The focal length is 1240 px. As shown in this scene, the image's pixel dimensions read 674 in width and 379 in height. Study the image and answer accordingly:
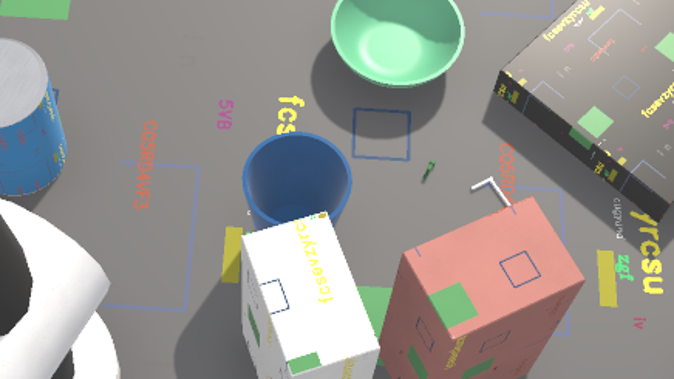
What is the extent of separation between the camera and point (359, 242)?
36.77 inches

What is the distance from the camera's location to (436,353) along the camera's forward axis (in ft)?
2.490

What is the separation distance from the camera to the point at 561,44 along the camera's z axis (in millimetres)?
989

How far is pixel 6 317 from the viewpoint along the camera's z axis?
69.3cm

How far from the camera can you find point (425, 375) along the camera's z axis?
800 millimetres

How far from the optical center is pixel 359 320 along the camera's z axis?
2.395ft

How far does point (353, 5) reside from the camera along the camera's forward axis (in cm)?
100.9

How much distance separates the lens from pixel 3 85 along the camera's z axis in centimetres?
84.9

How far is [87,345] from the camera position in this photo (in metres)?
0.846
